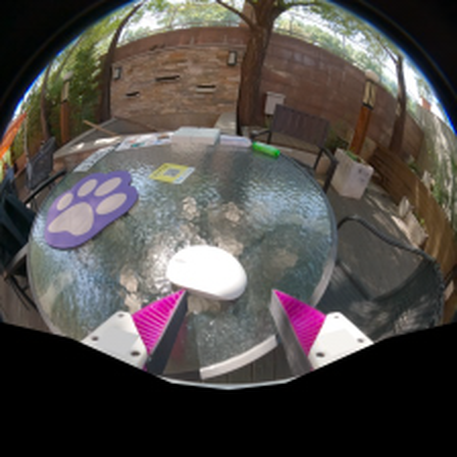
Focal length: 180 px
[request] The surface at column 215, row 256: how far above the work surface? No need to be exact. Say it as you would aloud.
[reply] One inch.
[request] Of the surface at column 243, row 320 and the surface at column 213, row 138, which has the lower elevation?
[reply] The surface at column 243, row 320.
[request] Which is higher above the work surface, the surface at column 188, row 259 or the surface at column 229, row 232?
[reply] The surface at column 188, row 259.
